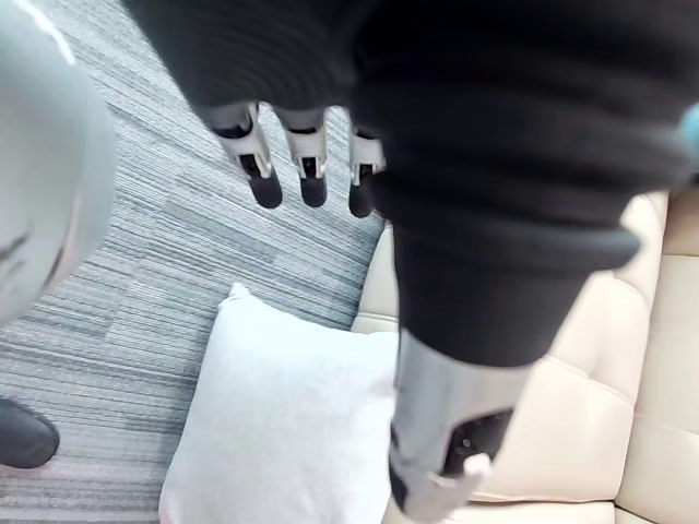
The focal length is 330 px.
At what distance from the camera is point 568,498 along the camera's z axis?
0.507 metres

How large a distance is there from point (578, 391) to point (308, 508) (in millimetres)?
421

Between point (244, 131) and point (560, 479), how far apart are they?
2.021 ft

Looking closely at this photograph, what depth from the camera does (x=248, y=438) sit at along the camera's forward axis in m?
0.433

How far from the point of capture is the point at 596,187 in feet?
0.162

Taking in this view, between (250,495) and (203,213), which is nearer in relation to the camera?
(250,495)

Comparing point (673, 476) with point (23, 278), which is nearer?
point (23, 278)

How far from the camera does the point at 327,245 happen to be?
0.706m

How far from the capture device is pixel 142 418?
52.4 centimetres

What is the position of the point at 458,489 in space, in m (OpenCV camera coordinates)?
(0.024, 0.051, 0.078)

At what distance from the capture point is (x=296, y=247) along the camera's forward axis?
67.0cm

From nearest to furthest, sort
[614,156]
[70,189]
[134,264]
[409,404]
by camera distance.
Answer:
1. [614,156]
2. [409,404]
3. [70,189]
4. [134,264]

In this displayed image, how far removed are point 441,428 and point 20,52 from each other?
0.177 meters

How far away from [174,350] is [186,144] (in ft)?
1.135

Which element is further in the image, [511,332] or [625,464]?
[625,464]

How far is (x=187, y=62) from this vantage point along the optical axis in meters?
0.068

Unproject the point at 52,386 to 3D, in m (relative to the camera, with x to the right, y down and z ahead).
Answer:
(-0.432, 0.163, 0.465)

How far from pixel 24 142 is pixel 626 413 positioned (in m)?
0.864

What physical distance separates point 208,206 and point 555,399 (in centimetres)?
62.4

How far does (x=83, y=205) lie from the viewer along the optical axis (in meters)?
0.156

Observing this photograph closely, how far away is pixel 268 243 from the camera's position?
63.8 cm

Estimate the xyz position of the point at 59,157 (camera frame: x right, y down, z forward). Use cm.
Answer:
(-12.2, -4.7, 13.4)

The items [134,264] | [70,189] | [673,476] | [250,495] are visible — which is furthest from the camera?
[673,476]
